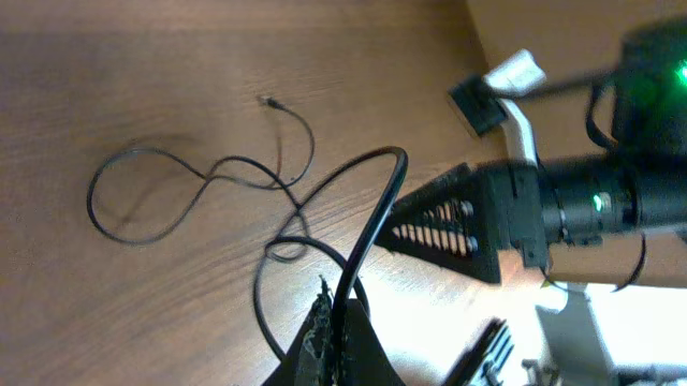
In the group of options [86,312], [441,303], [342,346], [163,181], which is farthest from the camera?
[441,303]

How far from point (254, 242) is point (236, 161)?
0.092 meters

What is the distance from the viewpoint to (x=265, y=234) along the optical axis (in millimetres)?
392

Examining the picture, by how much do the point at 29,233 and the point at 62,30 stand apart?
0.583 ft

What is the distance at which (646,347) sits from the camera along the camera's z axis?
7.130 ft

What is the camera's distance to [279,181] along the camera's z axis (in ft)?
1.365

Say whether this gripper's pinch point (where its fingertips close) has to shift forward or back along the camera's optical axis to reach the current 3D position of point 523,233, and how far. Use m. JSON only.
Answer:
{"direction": "forward", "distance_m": 0.106}

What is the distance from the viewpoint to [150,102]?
338 millimetres

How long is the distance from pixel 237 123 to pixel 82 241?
188 mm

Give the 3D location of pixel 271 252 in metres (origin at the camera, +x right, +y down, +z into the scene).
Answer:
(-0.083, 0.066, 0.392)

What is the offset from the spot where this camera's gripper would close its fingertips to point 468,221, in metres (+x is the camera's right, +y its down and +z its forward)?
(0.072, -0.018, 0.104)

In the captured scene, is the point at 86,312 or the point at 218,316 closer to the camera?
the point at 86,312

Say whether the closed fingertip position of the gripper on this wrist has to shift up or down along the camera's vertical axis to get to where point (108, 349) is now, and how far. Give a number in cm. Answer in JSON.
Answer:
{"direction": "down", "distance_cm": 9.4}

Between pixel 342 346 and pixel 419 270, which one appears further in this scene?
pixel 419 270

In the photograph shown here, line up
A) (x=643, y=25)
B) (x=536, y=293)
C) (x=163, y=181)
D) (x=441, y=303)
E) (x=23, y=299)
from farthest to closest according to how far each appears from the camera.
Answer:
(x=536, y=293) → (x=643, y=25) → (x=441, y=303) → (x=163, y=181) → (x=23, y=299)

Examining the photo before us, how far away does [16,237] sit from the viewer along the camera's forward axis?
259mm

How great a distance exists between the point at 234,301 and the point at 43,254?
0.534ft

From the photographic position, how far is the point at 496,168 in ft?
0.647

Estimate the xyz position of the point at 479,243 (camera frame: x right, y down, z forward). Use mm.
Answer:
(76, 28, 196)

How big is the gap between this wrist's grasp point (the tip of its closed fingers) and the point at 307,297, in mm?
333

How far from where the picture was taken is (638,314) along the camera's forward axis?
2165 mm

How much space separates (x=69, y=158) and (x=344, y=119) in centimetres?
32.5

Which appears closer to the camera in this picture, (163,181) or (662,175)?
(662,175)

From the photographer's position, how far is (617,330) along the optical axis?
2.258 m

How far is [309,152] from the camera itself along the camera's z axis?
1.486 ft

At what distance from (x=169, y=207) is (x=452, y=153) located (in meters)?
0.523

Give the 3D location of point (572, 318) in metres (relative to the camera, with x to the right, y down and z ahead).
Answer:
(1.624, 0.894, 2.458)
